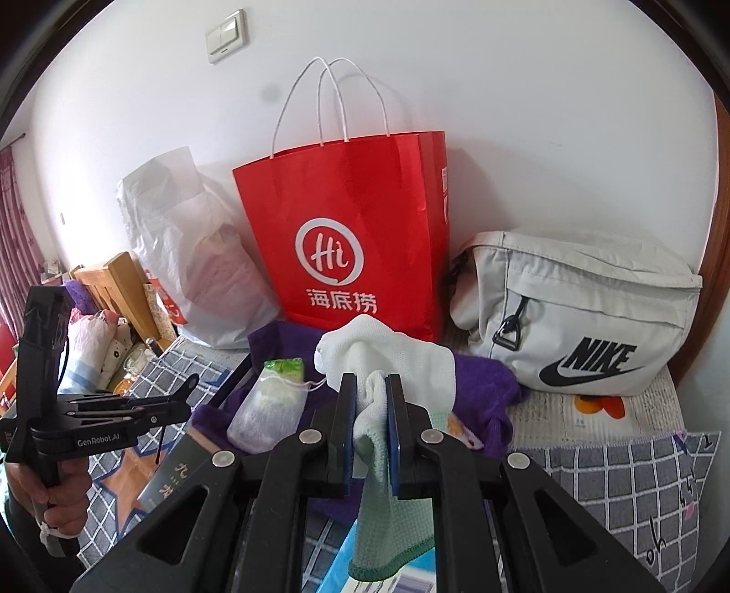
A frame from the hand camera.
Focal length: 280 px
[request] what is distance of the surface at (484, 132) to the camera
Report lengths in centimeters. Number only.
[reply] 27
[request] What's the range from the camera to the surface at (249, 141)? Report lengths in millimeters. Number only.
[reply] 362
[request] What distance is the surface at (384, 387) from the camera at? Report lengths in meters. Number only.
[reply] 0.11
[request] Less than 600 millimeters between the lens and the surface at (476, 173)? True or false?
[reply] true
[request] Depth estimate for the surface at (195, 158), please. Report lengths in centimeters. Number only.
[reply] 40
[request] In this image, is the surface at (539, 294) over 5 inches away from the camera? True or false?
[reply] true
